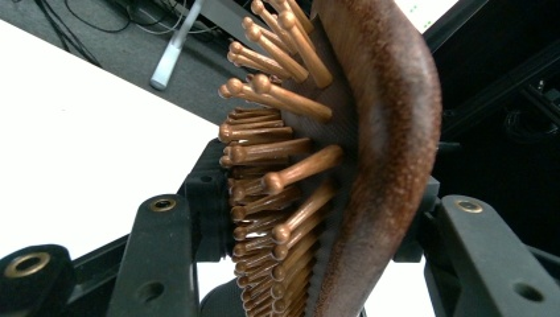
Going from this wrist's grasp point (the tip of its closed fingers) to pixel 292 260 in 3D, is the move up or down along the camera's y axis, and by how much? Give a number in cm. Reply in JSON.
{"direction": "down", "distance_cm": 2.5}

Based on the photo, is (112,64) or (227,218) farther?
(112,64)

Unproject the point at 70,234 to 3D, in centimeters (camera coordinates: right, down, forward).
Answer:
(-14.7, 5.3, 20.0)

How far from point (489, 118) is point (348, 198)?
1412mm

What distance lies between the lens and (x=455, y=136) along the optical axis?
1.252 metres

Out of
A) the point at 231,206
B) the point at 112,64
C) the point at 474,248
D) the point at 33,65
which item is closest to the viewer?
the point at 474,248

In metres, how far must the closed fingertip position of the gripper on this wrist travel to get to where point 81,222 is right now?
0.188

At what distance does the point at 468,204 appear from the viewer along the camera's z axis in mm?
76

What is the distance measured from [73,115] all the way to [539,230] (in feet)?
4.735

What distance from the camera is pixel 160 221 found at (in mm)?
70

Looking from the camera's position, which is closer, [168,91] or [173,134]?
[173,134]

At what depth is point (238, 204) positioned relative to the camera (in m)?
0.083

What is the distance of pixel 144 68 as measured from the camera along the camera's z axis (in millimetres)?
1322

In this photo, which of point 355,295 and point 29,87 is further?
point 29,87

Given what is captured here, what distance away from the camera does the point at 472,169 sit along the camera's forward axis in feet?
3.985

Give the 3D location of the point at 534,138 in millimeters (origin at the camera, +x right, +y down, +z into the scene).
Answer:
(937, -76, 1047)

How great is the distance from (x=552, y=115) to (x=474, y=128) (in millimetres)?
258

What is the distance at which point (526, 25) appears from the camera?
1125 millimetres

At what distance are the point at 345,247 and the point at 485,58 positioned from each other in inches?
58.82

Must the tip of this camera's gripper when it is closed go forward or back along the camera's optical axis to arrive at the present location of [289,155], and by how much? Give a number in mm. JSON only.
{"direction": "back", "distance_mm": 32}

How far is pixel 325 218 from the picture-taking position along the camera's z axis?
75 millimetres

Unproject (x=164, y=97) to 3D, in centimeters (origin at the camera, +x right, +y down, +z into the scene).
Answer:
(-52.4, -28.0, 129.8)

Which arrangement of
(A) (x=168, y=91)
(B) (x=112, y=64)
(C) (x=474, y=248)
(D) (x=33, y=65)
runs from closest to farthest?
(C) (x=474, y=248), (D) (x=33, y=65), (B) (x=112, y=64), (A) (x=168, y=91)

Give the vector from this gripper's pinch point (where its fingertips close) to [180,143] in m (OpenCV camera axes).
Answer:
(-0.129, -0.020, 0.231)

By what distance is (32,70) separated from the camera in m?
0.273

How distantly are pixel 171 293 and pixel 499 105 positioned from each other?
4.742ft

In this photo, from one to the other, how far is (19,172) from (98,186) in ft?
0.163
